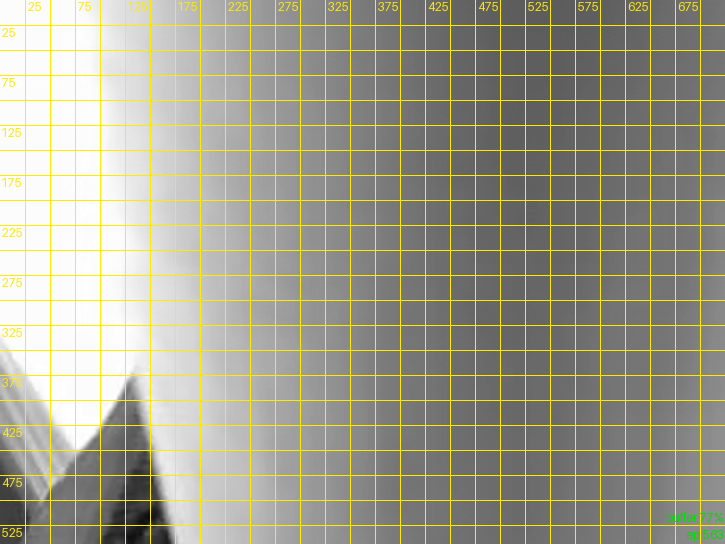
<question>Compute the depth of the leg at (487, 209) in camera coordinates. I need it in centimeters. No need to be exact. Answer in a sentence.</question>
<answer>From the viewpoint of this photo, the leg at (487, 209) is 5cm away.</answer>
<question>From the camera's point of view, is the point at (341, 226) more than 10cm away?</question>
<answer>No.</answer>
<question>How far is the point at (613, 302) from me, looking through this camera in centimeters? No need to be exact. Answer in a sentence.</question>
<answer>The point at (613, 302) is at a depth of 5cm.</answer>
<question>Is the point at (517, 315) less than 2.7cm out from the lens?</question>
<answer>No.</answer>
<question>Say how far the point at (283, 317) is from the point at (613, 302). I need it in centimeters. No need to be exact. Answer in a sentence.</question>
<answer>distance from the point at (283, 317) to the point at (613, 302) is roughly 2cm</answer>
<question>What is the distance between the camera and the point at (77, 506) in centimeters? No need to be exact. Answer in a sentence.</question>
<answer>The estimated depth of the point at (77, 506) from the camera is 7cm.</answer>
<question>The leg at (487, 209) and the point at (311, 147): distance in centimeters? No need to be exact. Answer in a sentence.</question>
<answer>Taking depth into account, the leg at (487, 209) and the point at (311, 147) are 1cm apart.</answer>
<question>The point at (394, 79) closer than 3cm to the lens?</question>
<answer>No.</answer>
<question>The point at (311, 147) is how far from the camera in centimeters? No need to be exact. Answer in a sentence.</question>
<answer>The depth of the point at (311, 147) is 5cm.</answer>
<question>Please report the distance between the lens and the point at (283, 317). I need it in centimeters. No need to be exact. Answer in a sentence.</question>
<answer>The camera depth at the point at (283, 317) is 5cm.</answer>
